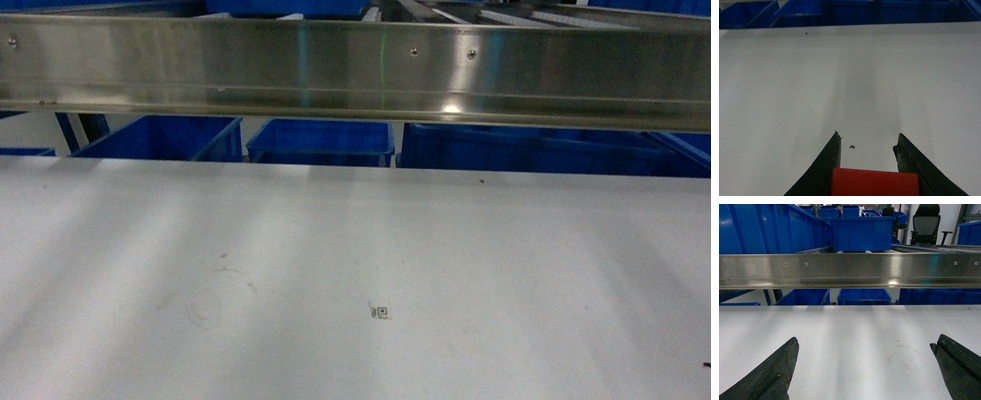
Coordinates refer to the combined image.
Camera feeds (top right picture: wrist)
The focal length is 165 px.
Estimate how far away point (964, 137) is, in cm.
21.6
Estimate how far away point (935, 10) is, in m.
0.560
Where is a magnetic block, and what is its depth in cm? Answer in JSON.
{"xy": [874, 182], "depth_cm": 6.2}
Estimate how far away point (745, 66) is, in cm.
32.7
